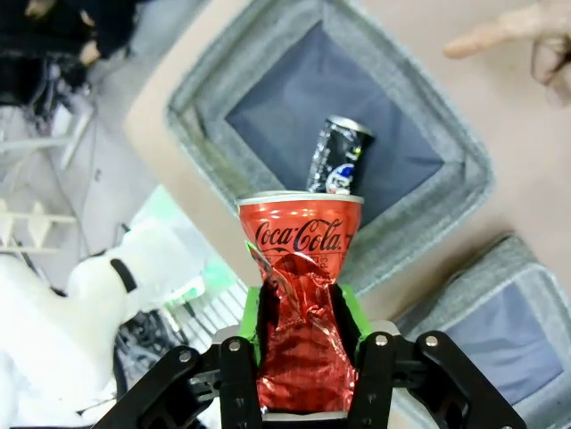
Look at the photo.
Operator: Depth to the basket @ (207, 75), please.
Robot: 33.7 cm, roughly.
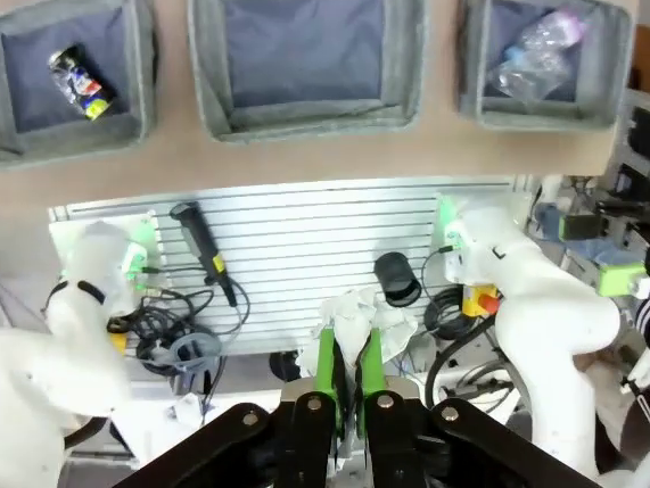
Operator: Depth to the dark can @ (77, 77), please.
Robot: 44.5 cm, roughly.
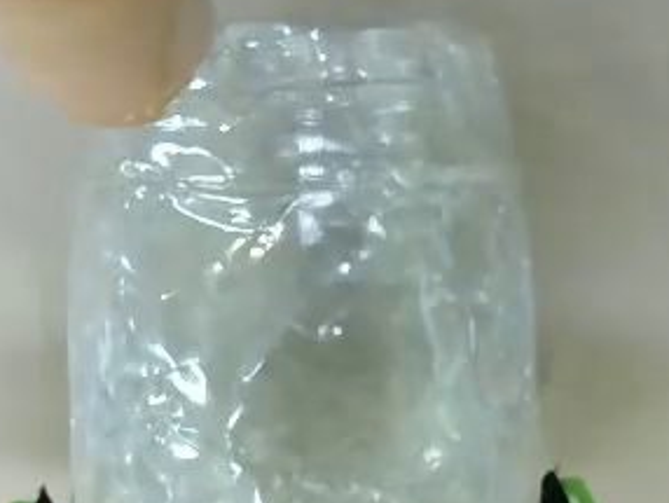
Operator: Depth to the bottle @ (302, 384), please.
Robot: 14.6 cm, roughly.
